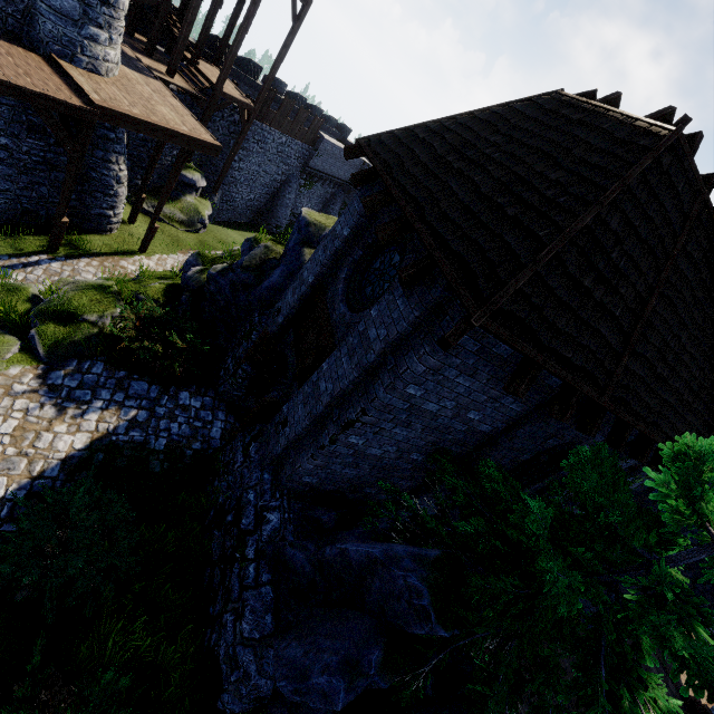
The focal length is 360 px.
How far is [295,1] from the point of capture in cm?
1814

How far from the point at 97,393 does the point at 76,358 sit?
1162mm

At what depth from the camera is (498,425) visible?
6.90m

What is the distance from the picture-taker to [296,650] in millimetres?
4648

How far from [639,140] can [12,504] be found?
11.9 meters

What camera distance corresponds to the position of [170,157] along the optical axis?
19578 millimetres

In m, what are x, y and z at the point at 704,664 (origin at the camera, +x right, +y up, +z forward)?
(3.20, -2.83, 3.29)

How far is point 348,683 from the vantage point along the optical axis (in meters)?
4.02

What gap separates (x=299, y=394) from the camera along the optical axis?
7332 mm

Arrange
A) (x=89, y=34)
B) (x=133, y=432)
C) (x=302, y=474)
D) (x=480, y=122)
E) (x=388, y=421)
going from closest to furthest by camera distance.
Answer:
(x=388, y=421), (x=302, y=474), (x=480, y=122), (x=133, y=432), (x=89, y=34)

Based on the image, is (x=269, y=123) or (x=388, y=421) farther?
(x=269, y=123)

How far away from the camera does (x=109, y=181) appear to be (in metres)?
14.5

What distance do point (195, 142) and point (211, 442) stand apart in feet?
39.2

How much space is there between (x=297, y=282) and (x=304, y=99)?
2879 centimetres

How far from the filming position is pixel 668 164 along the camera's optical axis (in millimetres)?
5090

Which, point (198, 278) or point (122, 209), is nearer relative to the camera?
point (198, 278)

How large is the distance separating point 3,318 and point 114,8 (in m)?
10.6

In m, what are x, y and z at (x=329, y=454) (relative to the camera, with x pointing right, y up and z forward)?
(-0.50, -1.78, 6.51)

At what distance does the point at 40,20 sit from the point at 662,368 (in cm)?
1851

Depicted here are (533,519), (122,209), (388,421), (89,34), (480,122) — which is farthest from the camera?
(122,209)

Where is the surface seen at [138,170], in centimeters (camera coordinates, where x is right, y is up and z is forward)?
(-1122, 961, 1836)

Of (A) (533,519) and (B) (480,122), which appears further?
(B) (480,122)

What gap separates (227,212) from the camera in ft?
93.2
